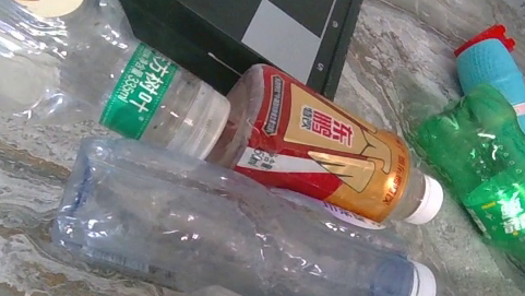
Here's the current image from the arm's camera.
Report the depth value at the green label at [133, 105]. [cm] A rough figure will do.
About 18 centimeters
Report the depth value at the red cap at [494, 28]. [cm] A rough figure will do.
About 40 centimeters
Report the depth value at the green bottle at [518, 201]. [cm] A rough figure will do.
About 28 centimeters
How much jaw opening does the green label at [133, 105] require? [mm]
About 18 millimeters
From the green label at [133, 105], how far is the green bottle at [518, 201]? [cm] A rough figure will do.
About 25 centimeters
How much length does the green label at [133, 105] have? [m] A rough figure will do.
About 0.04 meters
